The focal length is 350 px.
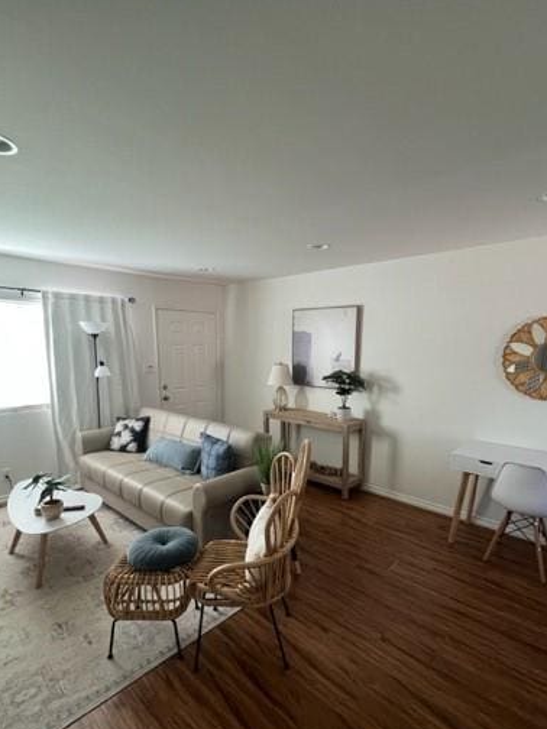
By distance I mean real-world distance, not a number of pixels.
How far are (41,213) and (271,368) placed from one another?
288 centimetres

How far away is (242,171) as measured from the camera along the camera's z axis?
5.81ft

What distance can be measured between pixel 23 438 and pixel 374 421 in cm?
364

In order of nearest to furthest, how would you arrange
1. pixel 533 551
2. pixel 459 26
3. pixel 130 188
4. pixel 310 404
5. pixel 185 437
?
pixel 459 26 < pixel 130 188 < pixel 533 551 < pixel 185 437 < pixel 310 404

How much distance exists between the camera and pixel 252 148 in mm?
1573

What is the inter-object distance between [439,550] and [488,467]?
76cm

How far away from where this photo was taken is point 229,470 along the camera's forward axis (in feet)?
8.95

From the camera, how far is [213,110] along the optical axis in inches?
52.8

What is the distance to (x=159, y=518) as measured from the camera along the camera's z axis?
2546 mm

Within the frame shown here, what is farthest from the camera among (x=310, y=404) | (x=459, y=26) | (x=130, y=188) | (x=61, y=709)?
(x=310, y=404)

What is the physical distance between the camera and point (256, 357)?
192 inches

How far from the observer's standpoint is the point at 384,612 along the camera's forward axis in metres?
1.89

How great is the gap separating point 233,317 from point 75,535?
11.0 ft

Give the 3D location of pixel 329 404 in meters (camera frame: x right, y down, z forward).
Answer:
(0.68, 0.50, 4.00)

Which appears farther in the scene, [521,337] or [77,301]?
[77,301]

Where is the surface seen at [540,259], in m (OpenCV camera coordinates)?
(2.05, -0.78, 2.61)

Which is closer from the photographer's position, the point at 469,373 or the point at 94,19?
the point at 94,19

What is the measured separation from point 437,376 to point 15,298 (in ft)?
13.6

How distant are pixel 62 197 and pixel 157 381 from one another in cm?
280

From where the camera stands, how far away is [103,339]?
13.7 ft

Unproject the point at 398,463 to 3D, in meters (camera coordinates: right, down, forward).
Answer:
(1.31, 1.05, 3.40)

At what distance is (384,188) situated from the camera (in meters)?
1.90

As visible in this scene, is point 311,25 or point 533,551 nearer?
point 311,25
